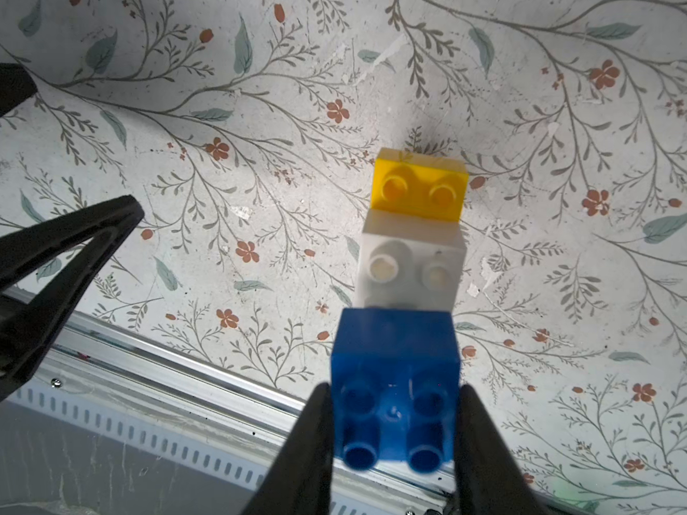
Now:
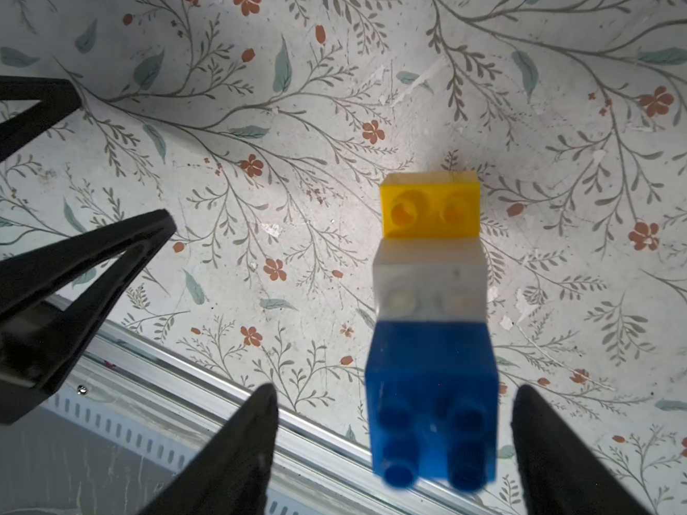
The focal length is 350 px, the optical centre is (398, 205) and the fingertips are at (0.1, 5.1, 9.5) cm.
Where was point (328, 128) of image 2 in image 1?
[292, 109]
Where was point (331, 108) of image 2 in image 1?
[295, 88]
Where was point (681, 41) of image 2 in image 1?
[625, 16]
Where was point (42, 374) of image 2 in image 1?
[12, 363]
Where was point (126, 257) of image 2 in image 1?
[92, 245]
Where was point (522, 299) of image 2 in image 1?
[486, 267]
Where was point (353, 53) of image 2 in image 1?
[313, 32]
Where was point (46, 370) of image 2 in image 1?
[17, 359]
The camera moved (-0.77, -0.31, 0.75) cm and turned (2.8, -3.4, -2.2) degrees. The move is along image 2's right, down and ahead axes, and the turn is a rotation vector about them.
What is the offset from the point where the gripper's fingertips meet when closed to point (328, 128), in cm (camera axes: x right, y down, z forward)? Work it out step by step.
Same point in image 1: (292, 109)
Lens distortion: small
Without the rotation = (292, 109) rotated by (-2.8, 3.4, 2.2) degrees = (319, 125)
Shift in x = 319 - 328 = -9 px, too small to triangulate
Depth by eye ≈ 22.7 cm
Right of the camera ≈ -4.6 cm
Down from the camera ≈ -4.6 cm
From the fingertips = (right, down, depth) - fingertips = (-4.6, -4.6, 22.7) - (0.1, 5.1, 9.5) = (-4.7, -9.7, 13.2) cm
If I closed now, would that point be between the fingertips? no
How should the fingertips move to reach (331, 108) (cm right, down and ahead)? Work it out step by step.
Same point in image 1: (295, 88)
Lens distortion: small
Without the rotation = (295, 88) rotated by (-2.8, 3.4, 2.2) degrees = (323, 105)
Shift in x = 323 - 331 = -8 px, too small to triangulate
Depth by eye ≈ 22.3 cm
Right of the camera ≈ -4.2 cm
Down from the camera ≈ -5.8 cm
From the fingertips = (right, down, depth) - fingertips = (-4.2, -5.8, 22.3) - (0.1, 5.1, 9.5) = (-4.3, -10.9, 12.8) cm
If I closed now, would that point be between the fingertips? no
